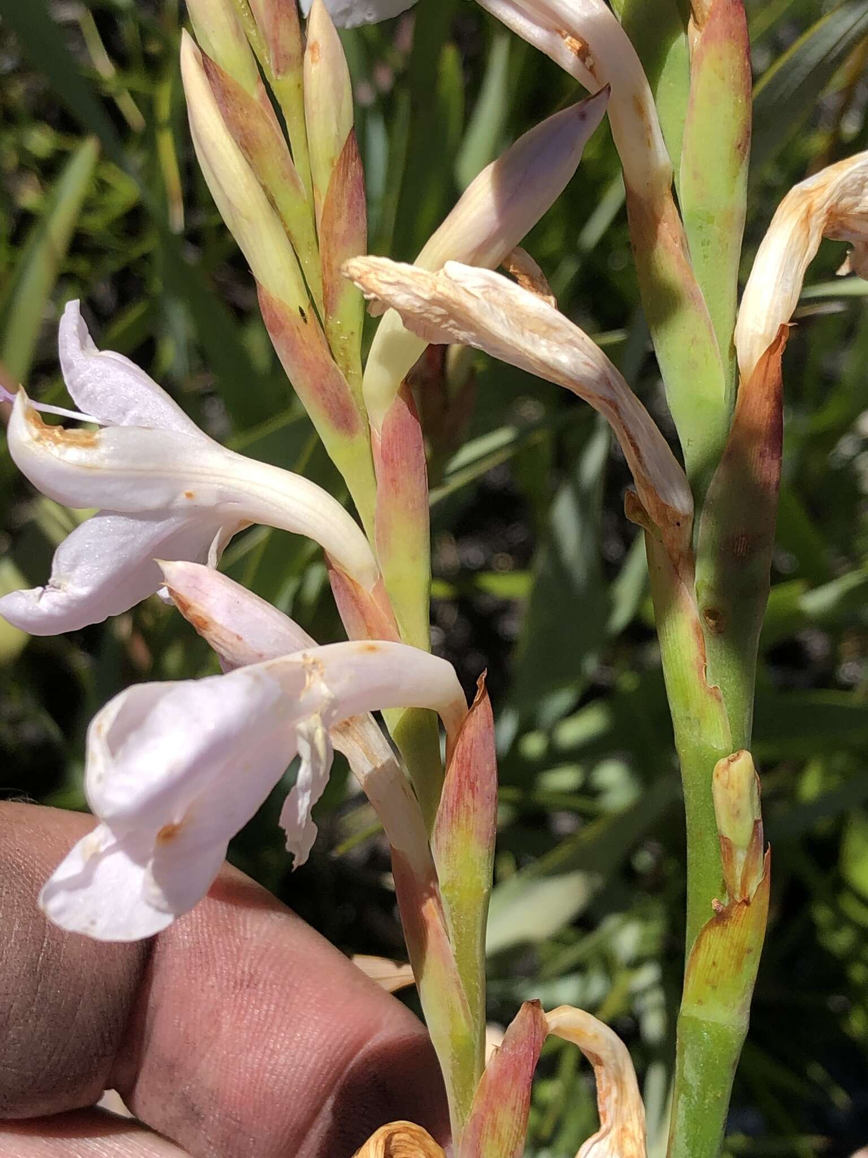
real length of the unopened bud @ [487, 228] - 1.3 inches
